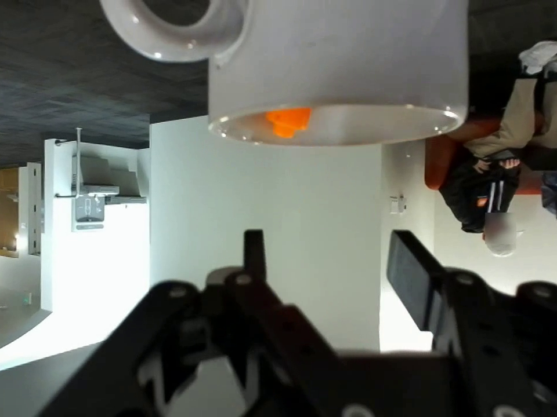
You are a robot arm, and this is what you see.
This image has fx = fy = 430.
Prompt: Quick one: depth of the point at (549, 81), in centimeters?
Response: 301.6 centimeters from the camera.

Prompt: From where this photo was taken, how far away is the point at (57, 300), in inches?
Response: That's 200.9 inches.

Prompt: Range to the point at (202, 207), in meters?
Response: Estimated at 4.195 meters.

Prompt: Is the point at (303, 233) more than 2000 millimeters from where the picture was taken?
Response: Yep.

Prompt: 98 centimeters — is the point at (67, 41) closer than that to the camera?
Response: Nope.

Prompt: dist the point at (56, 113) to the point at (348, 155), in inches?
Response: About 112.9 inches apart.

